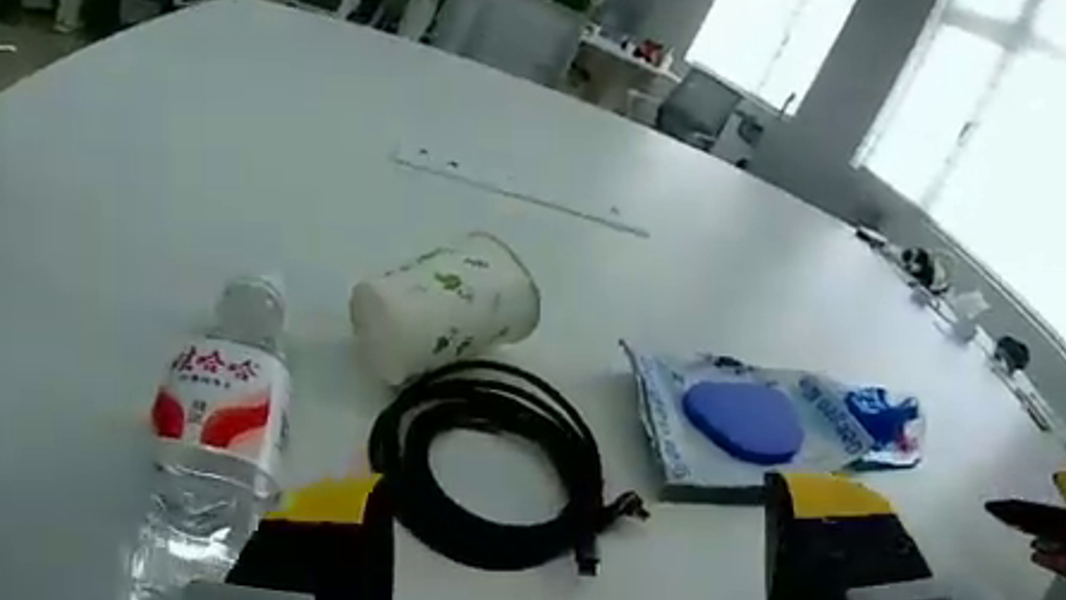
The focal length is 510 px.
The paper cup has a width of 0.053 m.
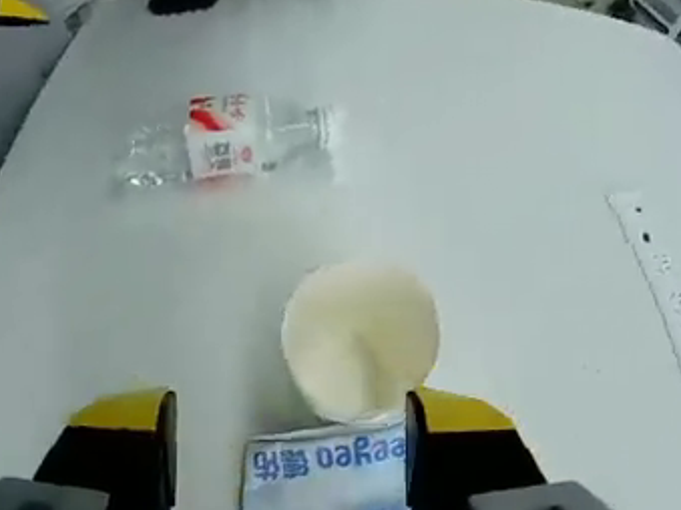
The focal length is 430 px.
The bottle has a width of 0.057 m.
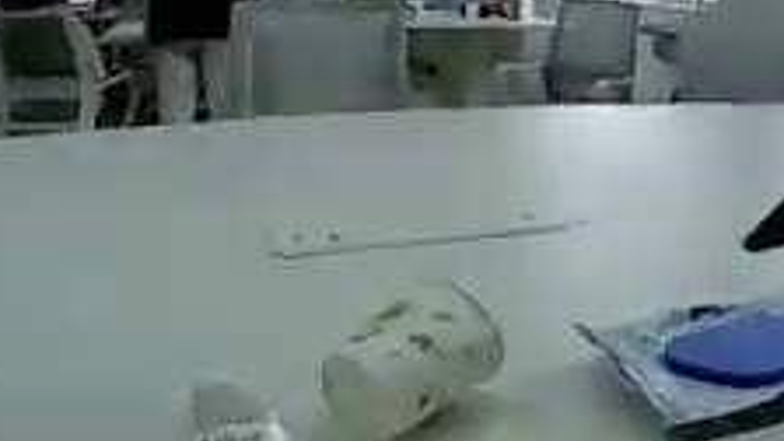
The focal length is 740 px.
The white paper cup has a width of 0.057 m.
